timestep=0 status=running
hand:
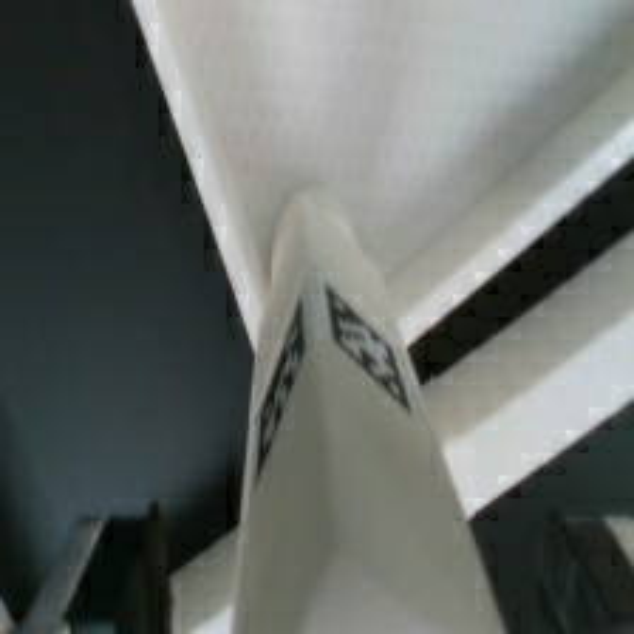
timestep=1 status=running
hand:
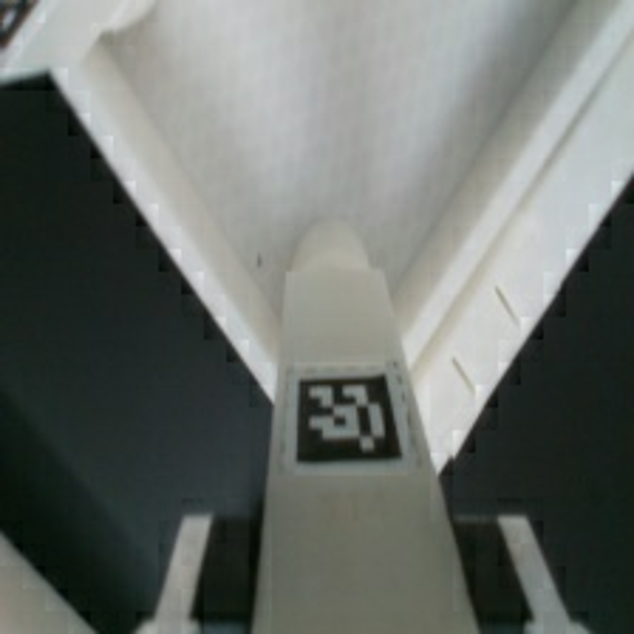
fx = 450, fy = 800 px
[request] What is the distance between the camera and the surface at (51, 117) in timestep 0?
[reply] 16.5 centimetres
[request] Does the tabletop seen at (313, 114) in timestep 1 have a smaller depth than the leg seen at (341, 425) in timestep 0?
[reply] No
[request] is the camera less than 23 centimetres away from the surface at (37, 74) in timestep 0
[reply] Yes
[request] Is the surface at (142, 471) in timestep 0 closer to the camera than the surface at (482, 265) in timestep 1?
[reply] No
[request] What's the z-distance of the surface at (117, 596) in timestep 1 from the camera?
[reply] 21.0 centimetres
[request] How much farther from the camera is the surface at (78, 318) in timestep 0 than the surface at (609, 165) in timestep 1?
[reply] 3.5 centimetres
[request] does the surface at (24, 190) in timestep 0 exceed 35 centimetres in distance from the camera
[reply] No
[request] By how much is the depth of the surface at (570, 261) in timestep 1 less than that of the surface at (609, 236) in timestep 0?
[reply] 3.6 centimetres
